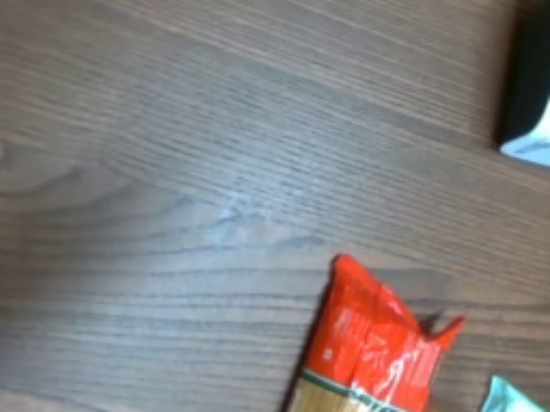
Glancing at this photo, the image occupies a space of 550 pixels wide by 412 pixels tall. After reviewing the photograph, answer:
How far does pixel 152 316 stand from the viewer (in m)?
0.410

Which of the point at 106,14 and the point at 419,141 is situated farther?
the point at 419,141

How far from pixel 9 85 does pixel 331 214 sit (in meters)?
0.196

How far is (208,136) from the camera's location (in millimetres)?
417

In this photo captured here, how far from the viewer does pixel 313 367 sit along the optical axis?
41.6cm

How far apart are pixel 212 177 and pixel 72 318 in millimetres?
108

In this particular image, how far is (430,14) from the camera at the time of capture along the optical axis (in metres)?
0.455

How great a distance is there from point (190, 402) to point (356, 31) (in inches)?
9.70

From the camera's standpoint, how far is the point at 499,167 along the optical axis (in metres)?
0.470

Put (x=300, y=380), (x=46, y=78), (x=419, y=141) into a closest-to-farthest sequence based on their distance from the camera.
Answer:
1. (x=46, y=78)
2. (x=300, y=380)
3. (x=419, y=141)

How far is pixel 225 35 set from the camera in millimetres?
419

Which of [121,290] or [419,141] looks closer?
[121,290]

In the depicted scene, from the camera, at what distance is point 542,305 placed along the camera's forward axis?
1.576ft

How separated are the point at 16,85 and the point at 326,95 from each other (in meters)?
0.177

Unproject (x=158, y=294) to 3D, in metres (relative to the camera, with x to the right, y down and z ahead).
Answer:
(-0.065, 0.050, 0.411)

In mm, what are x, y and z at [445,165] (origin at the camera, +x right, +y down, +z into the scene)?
(114, -27, 459)

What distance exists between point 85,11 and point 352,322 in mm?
233

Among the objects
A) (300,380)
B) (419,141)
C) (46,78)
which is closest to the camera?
(46,78)

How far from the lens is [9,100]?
39.0cm

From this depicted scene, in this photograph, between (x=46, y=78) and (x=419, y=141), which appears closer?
(x=46, y=78)

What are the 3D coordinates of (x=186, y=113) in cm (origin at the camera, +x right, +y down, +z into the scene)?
(-5.0, -5.4, 41.4)

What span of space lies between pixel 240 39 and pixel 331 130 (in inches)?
3.08

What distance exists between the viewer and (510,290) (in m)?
0.473
